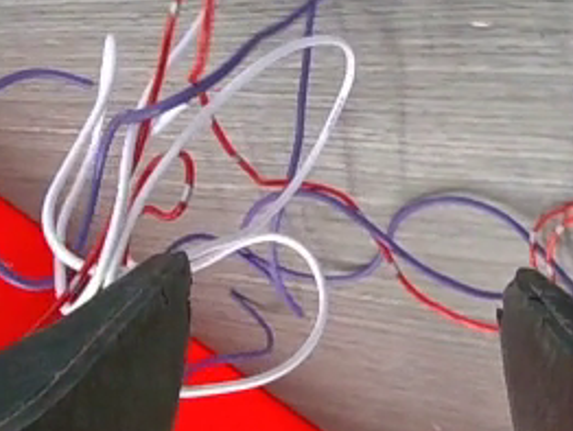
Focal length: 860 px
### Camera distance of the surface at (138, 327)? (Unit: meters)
0.119 meters.

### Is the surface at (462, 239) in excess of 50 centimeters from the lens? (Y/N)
N.

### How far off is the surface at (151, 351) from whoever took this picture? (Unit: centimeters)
12.7 centimeters.

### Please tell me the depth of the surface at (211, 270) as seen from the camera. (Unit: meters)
0.298 meters.

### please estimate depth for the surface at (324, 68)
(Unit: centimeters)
22.6 centimeters.

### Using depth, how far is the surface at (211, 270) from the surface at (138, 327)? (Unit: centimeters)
17.8 centimeters.

